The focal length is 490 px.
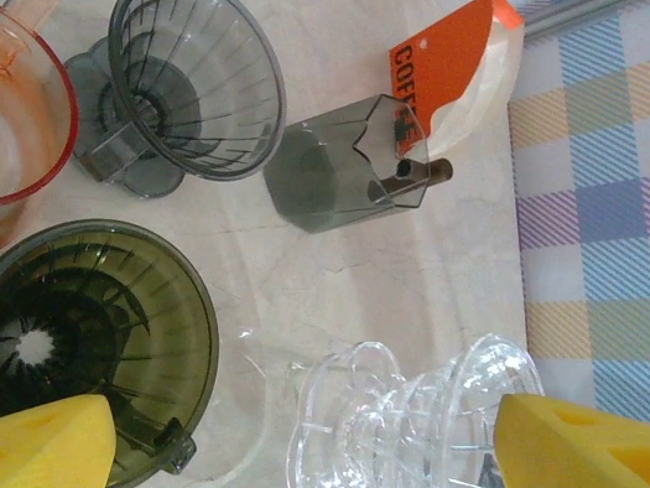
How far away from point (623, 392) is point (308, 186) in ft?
2.030

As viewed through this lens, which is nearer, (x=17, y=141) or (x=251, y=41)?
(x=17, y=141)

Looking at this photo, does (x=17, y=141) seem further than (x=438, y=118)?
No

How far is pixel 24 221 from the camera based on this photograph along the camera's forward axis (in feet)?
0.783

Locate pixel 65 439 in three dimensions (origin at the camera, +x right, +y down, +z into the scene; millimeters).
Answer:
(-40, 30, 73)

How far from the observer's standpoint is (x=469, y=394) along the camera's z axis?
0.605 ft

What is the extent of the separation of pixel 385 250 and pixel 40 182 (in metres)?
0.359

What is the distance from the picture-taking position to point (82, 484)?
7.9 cm

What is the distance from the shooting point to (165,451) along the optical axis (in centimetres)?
19.9

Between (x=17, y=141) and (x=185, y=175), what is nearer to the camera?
(x=17, y=141)

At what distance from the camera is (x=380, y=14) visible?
1.749 ft

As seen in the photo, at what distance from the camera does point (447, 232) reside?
1.949 feet

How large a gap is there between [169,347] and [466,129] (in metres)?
0.390

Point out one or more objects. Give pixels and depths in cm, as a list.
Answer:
- white filter packet (451, 58): 47.1 cm

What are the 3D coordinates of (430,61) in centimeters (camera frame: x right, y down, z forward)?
(10.6, -18.4, 49.1)

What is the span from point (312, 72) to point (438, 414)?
336 millimetres

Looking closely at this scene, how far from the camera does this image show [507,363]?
0.195 metres

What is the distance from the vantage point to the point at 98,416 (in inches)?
3.34
